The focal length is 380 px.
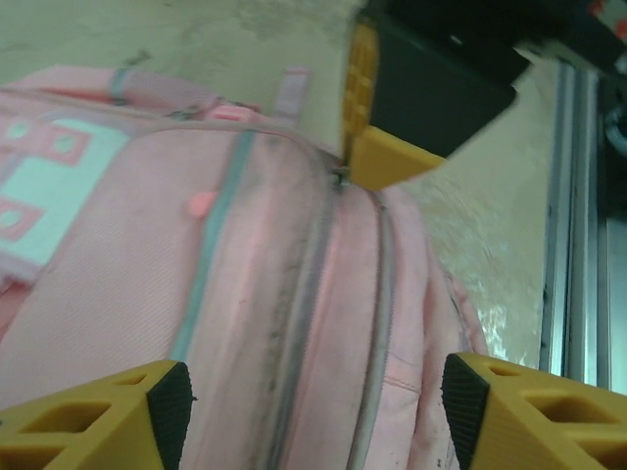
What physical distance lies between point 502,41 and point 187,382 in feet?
0.479

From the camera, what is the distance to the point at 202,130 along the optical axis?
0.226 m

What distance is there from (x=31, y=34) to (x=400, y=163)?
0.479 m

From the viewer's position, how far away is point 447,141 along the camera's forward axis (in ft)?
0.480

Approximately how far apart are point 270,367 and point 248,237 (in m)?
0.059

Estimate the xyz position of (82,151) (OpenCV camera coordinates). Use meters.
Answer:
(-0.145, -0.052, 0.243)

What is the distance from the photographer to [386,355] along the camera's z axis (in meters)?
0.174

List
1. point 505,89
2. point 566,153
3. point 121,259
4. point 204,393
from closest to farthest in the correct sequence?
point 505,89
point 204,393
point 121,259
point 566,153

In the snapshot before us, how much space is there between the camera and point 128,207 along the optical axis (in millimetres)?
221

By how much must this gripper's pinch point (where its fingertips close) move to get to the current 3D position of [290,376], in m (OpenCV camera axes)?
(-0.009, 0.024, 0.061)

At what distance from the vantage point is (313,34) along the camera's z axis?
0.440 meters

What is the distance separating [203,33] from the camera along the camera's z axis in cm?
43.4

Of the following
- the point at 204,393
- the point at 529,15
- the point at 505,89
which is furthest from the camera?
the point at 204,393

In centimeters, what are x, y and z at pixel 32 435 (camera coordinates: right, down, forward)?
(-4.4, 3.2, 6.1)

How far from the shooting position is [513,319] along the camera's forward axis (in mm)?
285

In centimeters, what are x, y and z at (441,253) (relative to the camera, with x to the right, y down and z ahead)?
(10.7, 1.7, 31.0)

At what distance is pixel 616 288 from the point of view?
0.985ft

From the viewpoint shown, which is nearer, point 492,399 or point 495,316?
point 492,399

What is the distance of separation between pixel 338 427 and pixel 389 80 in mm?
137

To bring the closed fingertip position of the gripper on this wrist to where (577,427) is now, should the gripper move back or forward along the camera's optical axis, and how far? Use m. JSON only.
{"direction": "back", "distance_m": 0.034}

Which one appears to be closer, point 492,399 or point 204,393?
point 492,399

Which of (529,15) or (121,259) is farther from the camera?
(121,259)

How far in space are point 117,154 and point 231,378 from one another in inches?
6.42

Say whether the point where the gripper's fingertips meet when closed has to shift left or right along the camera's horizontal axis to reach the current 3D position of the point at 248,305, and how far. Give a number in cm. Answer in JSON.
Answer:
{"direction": "left", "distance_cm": 2.8}

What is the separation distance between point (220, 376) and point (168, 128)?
0.524 ft

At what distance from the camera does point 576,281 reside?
0.306 meters

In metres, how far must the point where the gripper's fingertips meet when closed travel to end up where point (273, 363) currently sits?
0.069
